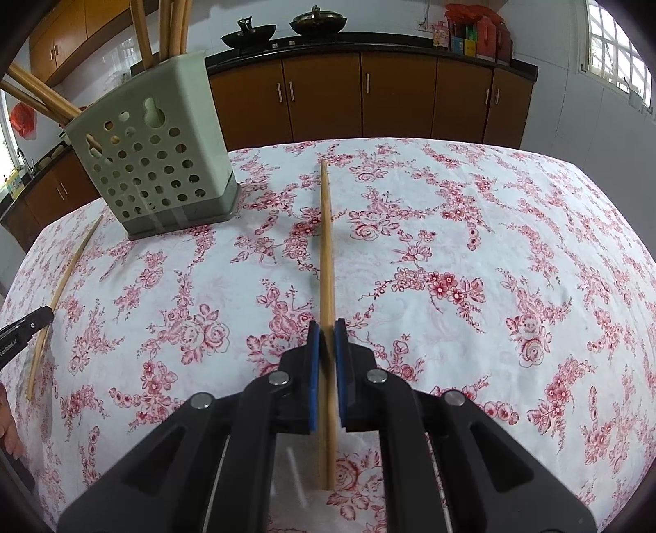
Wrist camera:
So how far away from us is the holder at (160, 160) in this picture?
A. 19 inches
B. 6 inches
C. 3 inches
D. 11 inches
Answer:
B. 6 inches
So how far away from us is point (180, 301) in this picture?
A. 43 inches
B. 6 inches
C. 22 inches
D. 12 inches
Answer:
B. 6 inches
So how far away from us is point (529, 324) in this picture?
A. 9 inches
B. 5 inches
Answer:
B. 5 inches
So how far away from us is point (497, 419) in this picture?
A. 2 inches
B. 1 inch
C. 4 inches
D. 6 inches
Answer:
C. 4 inches
